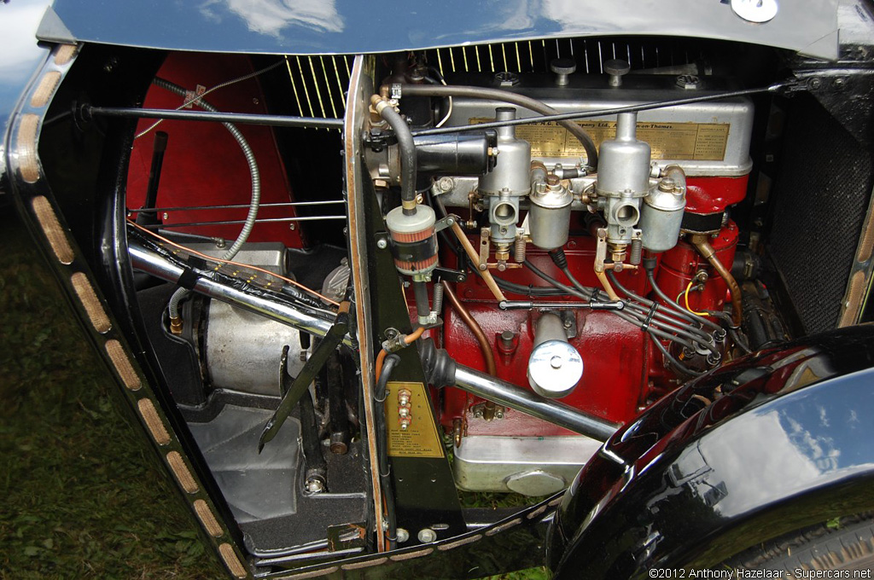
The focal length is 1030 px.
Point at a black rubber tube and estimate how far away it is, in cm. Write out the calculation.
Position in the image: (506, 99)
Edge pixels: (404, 84), (597, 147)
Size in pixels = √((597 - 404)² + (147 - 84)²) = 203 px
Actual size ≈ 29.2 cm
Depth = focal length × actual size / size in pixels = 1030 × 29.2 / 203 = 148.2 cm
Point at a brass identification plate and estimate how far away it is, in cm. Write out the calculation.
Position in the image: (647, 131)
Edge pixels: (470, 120), (727, 142)
Size in pixels = √((727 - 470)² + (142 - 120)²) = 258 px
Actual size ≈ 39.5 cm
Depth = focal length × actual size / size in pixels = 1030 × 39.5 / 258 = 157.7 cm
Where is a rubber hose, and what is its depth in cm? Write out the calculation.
Position in the image: (404, 156)
Edge pixels: (393, 107), (413, 213)
Size in pixels = √((413 - 393)² + (213 - 107)²) = 108 px
Actual size ≈ 14.0 cm
Depth = focal length × actual size / size in pixels = 1030 × 14.0 / 108 = 133.5 cm
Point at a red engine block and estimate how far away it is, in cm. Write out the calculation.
Position in the image: (595, 332)
Edge pixels: (440, 410), (737, 240)
Size in pixels = √((737 - 440)² + (410 - 240)²) = 342 px
Actual size ≈ 58.9 cm
Depth = focal length × actual size / size in pixels = 1030 × 58.9 / 342 = 177.4 cm
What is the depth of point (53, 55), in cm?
138.3
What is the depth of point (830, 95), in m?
1.46
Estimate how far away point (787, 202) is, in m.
1.75
